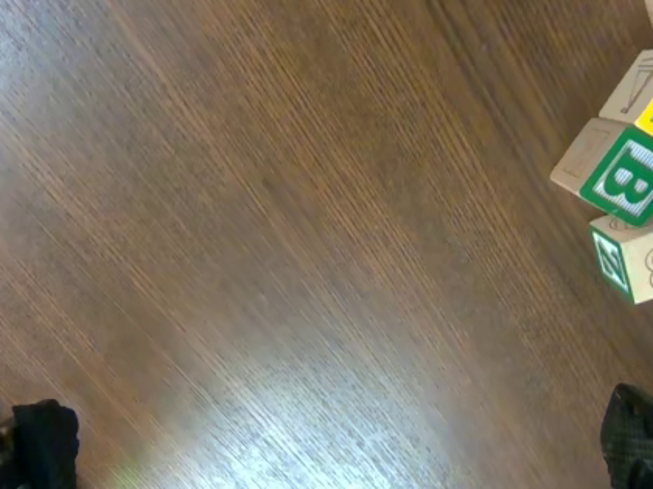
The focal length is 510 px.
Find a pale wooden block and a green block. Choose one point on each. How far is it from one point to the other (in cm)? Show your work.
Pale wooden block: pixel (594, 140), depth ≈ 19.9 cm
Green block: pixel (639, 171), depth ≈ 18.8 cm
Offset in the image plane ≈ 1.8 cm
Depth offset = 19.9 - 18.8 = 1.1 cm
Straight-line distance = sqrt(offset in the image plane^2 + depth offset^2) = sqrt(1.8^2 + 1.1^2) = 2.1 cm
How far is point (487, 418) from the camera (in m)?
0.266
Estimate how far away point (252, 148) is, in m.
0.224
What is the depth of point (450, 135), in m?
0.217
